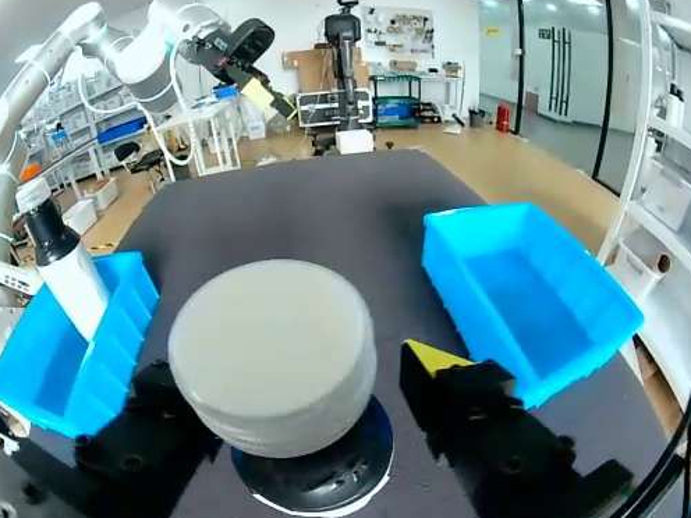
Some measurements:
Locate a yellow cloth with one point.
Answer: I don't see a yellow cloth.
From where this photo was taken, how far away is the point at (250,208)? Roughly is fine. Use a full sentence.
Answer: From where the picture was taken, the point at (250,208) is about 501 mm away.
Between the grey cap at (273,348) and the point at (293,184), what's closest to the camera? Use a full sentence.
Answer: Weighing the grey cap at (273,348) against the point at (293,184) for camera distance, the nearer is the grey cap at (273,348).
